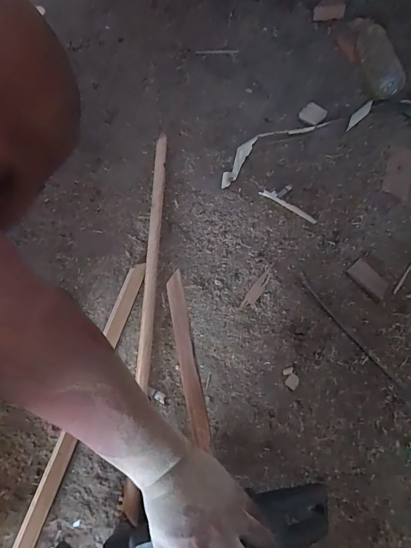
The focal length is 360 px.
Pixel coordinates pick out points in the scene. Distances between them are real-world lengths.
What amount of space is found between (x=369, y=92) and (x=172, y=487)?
747 mm

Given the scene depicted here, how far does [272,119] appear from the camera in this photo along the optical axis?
0.717m

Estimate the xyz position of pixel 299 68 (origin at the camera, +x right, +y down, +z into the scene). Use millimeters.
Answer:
(199, -437, 766)

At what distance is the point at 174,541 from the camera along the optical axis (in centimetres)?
32.2

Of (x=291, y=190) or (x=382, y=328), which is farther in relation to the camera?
(x=291, y=190)

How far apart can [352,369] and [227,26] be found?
0.737m

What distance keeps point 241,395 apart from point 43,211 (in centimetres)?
45.8

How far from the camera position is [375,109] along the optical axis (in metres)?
0.710

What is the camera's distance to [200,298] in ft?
1.887

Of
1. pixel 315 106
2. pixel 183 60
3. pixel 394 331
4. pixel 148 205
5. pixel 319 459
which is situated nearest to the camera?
pixel 319 459

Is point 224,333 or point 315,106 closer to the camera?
point 224,333

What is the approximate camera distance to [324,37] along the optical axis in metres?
0.793

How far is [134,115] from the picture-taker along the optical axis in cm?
72.2

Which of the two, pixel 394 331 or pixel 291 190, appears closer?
pixel 394 331

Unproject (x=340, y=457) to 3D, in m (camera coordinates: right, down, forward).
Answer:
(0.181, 0.247, 0.484)

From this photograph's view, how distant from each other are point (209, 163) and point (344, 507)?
0.570 m

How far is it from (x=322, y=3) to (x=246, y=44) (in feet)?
0.699

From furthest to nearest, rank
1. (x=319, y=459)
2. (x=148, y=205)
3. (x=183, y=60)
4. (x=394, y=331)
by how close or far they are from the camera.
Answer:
(x=183, y=60), (x=148, y=205), (x=394, y=331), (x=319, y=459)

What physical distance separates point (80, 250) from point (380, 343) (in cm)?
49.9

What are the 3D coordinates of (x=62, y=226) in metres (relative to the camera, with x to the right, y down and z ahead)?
(-0.244, -0.081, 0.618)

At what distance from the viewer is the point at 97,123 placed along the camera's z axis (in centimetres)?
70.3

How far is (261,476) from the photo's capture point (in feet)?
1.564

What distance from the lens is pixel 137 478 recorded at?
0.349 m
